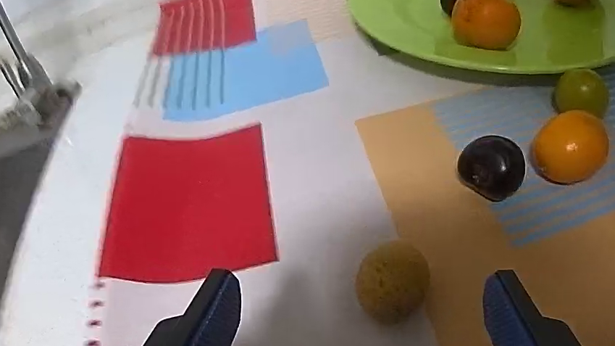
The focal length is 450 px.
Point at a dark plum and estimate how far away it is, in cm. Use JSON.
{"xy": [490, 168], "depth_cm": 17.2}
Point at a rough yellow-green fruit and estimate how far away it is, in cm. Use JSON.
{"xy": [392, 281], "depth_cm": 14.2}
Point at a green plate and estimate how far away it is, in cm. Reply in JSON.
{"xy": [403, 11], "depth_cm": 29.6}
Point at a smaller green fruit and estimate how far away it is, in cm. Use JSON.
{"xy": [581, 92], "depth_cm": 19.8}
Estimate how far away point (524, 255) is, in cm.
16.2
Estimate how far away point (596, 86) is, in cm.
19.7
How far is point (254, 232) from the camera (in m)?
0.188
